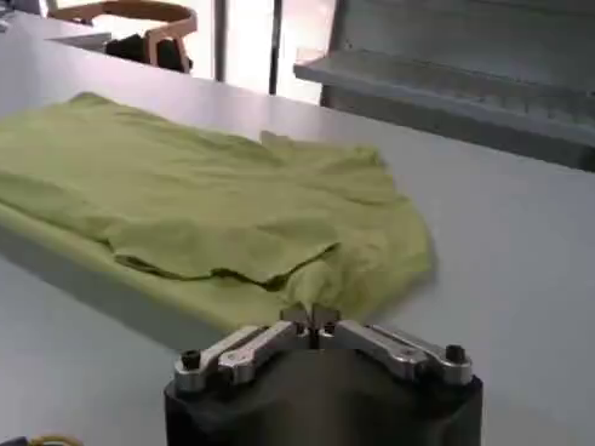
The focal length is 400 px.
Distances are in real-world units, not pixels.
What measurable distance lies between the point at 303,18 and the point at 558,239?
5.215 ft

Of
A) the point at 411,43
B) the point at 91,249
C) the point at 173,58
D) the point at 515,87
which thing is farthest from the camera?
the point at 173,58

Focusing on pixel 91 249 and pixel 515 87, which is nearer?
pixel 91 249

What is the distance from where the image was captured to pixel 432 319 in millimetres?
276

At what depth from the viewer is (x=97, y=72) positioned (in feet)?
2.33

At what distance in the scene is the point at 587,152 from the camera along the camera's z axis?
1.22m

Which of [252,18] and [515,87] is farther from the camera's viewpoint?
[252,18]

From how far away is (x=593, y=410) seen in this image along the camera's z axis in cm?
22.7

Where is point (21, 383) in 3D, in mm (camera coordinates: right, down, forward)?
(-144, 84, 207)

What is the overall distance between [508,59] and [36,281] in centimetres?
141.0

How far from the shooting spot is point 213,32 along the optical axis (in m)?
1.93

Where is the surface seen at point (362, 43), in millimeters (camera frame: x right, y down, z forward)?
(232, -637, 1431)

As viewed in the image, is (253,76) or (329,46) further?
(253,76)

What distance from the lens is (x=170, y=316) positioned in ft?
0.84

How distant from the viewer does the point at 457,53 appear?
131.5 cm

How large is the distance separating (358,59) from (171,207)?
112.2 cm

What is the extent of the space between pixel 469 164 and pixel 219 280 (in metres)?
0.39

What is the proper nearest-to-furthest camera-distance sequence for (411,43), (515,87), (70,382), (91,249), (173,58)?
(70,382), (91,249), (515,87), (411,43), (173,58)

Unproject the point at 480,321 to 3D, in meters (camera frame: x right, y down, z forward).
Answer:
(0.129, 0.069, 0.278)

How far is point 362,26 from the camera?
1.41 meters

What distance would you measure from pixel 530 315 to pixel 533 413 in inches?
3.38

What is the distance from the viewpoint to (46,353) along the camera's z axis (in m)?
0.22

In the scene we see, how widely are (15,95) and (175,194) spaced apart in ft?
1.24
